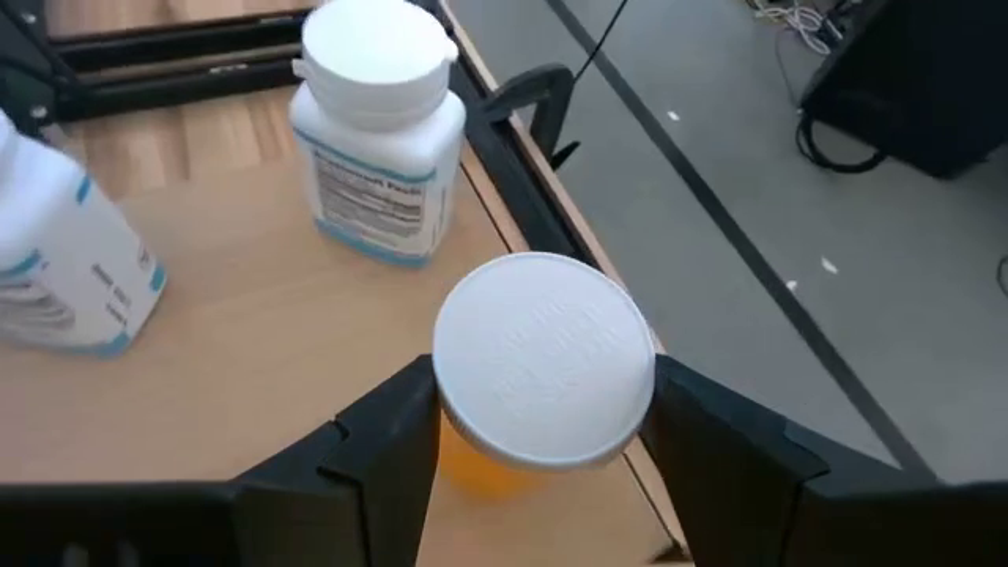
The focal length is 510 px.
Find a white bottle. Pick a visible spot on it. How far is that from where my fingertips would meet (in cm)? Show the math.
Where the fingertips would meet: pixel (547, 373), depth ~ 10.9 cm
White bottle: pixel (375, 109), depth ~ 14.7 cm
Ahead = object depth - fingertip depth = 14.7 - 10.9 = 3.8 cm
Right of the fingertips ~ -4.6 cm
Down from the fingertips ~ -6.9 cm
Distance = sqrt(ahead**2 + right**2 + down**2) = sqrt(3.8**2 + (-4.6)**2 + (-6.9)**2) = 9.1 cm
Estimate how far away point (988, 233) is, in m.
1.79
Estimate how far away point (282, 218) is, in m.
0.21
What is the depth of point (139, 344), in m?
0.17
